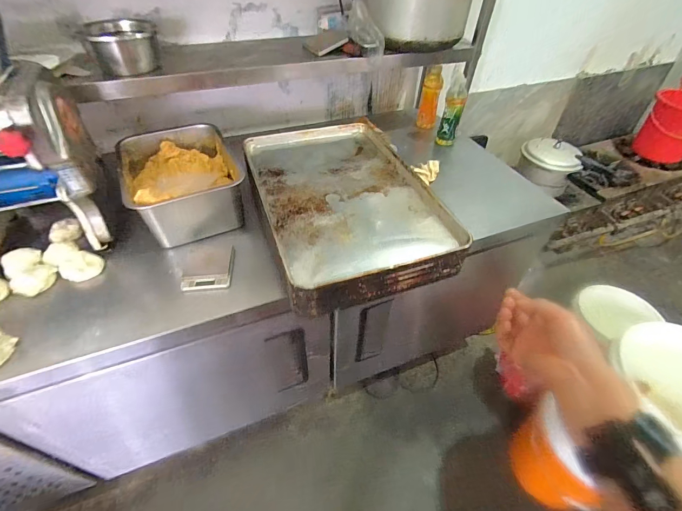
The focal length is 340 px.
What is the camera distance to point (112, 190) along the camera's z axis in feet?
2.74

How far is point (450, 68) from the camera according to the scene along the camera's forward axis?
143.5cm

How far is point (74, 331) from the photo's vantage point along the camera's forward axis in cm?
76.0

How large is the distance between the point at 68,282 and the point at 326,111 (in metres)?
1.03

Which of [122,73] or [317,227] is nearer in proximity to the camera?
[317,227]

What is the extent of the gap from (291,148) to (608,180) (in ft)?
5.55

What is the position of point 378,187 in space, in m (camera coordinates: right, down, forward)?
(0.097, -0.179, 0.873)

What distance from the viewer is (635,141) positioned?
2.02 metres

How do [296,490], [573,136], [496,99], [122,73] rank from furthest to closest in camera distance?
[573,136] → [496,99] → [296,490] → [122,73]

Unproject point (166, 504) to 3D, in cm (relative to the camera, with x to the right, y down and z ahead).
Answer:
(-56.2, 80.5, 108.1)

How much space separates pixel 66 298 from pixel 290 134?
713 millimetres

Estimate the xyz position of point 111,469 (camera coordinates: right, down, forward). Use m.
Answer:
(-0.729, 0.678, 1.063)

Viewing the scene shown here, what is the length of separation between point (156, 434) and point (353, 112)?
1.41 m

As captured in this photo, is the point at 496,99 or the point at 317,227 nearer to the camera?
the point at 317,227

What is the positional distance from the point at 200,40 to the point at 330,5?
16.66 inches

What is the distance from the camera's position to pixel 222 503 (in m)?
1.12

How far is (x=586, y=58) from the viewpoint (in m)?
1.70

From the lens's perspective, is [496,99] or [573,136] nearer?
[496,99]

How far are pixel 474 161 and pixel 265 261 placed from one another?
80.5 cm

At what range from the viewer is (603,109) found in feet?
6.58

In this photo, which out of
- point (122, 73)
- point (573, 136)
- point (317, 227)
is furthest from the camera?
point (573, 136)

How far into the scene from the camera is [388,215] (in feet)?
2.63

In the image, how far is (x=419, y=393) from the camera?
141.8 cm
